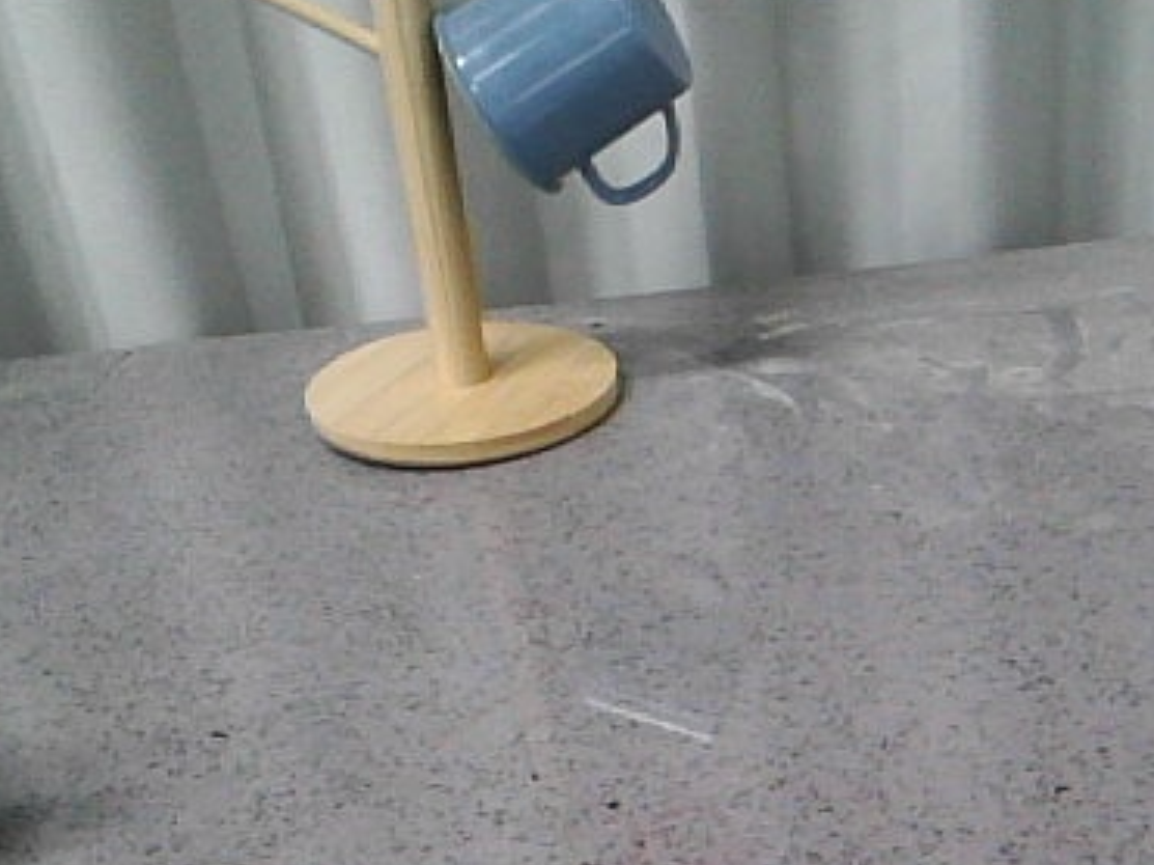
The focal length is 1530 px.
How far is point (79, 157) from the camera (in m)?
0.694
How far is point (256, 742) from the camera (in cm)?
43.4
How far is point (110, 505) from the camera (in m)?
0.581
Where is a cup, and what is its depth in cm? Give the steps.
Location: (564, 54)
Opposite edges: (493, 135), (673, 25)
Size in the image = √((673 − 493)² + (135 − 25)²) = 211 px
Actual size ≈ 7.9 cm
Depth = focal length × actual size ÷ size in the image = 1530 × 7.9 ÷ 211 = 57.3 cm
